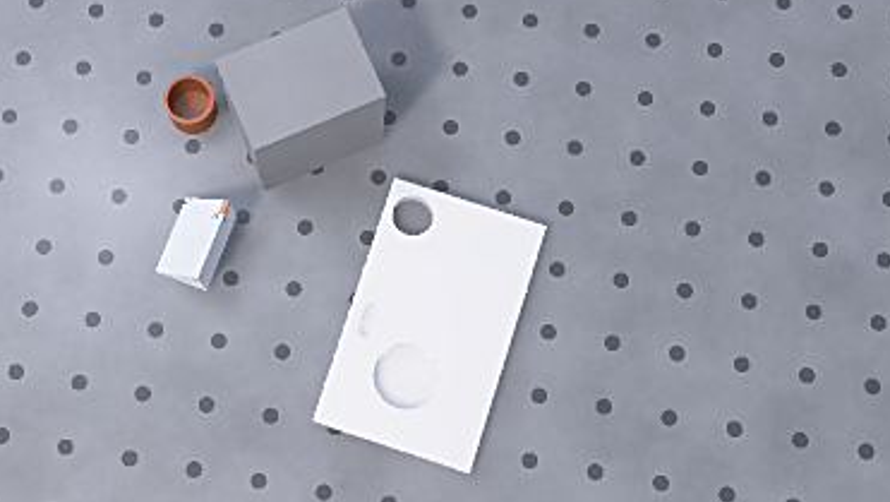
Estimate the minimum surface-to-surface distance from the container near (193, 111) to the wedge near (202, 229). about 0.041 metres
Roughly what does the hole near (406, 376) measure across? about 0.039 metres
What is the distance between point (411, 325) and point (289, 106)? about 0.148 metres
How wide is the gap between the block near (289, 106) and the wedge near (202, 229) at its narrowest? about 0.024 metres
